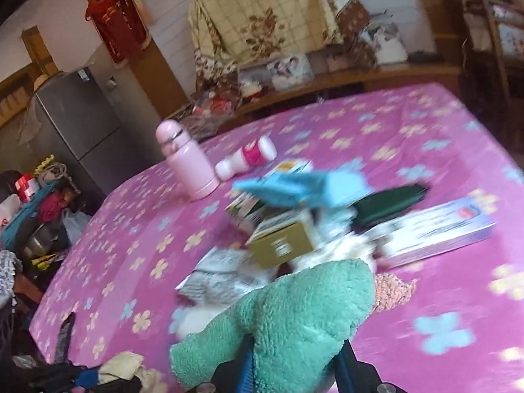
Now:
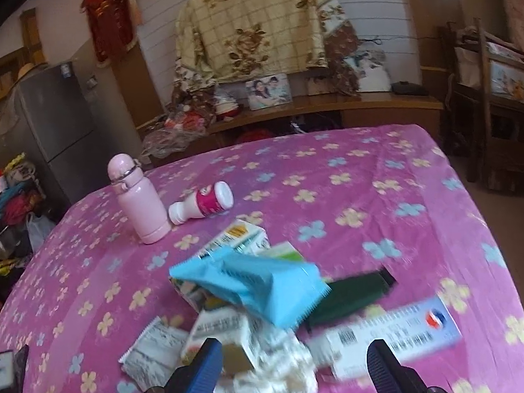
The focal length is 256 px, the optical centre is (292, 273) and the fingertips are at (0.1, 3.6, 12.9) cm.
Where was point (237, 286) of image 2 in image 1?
[294, 190]
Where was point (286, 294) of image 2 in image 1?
[340, 187]
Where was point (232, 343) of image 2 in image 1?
[294, 223]
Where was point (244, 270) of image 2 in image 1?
[299, 176]
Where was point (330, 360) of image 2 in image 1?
[383, 241]
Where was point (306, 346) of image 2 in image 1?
[359, 234]
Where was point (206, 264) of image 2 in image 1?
[263, 181]
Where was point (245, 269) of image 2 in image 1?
[300, 176]
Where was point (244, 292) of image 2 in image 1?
[301, 193]
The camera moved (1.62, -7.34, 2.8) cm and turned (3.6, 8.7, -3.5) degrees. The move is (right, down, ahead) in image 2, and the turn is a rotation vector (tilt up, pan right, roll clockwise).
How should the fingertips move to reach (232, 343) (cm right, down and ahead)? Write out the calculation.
Match in image 1: (294, 223)
Lens distortion: small
Corrected for the turn = (294, 223) rotated by (-3.6, -8.7, 3.5) degrees = (258, 238)
Shift in y = 238 − 343 = -105 px
Pixels from centre = 238 − 273 = -35 px
Depth = (focal length × move down − pixels from centre × move ahead) ÷ shift = (256 × (-7.34) − (-35) × 2.8) ÷ (-105) = (-1879.04 − (-98)) ÷ (-105) = -1781.04 ÷ (-105) = 17.0 cm
Right of the camera ≈ -4.2 cm
Down from the camera ≈ 4.9 cm
From the fingertips = (right, down, depth) − fingertips = (-4.2, 4.9, 17.0) − (0.1, 3.6, 12.9) = (-4.3, 1.3, 4.1) cm
Would the fingertips close on that exact spot? no
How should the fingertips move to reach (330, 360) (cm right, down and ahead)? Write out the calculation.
Match in image 1: (383, 241)
Lens distortion: small
Corrected for the turn = (383, 241) rotated by (-3.6, -8.7, 3.5) degrees = (342, 262)
Shift in y = 262 − 360 = -98 px
Pixels from centre = 262 − 273 = -11 px
Depth = (focal length × move down − pixels from centre × move ahead) ÷ shift = (256 × (-7.34) − (-11) × 2.8) ÷ (-98) = (-1879.04 − (-30.8)) ÷ (-98) = -1848.24 ÷ (-98) = 18.9 cm
Right of the camera ≈ 3.0 cm
Down from the camera ≈ 6.7 cm
From the fingertips = (right, down, depth) − fingertips = (3.0, 6.7, 18.9) − (0.1, 3.6, 12.9) = (2.9, 3.1, 6.0) cm
Would the fingertips close on that exact spot? no
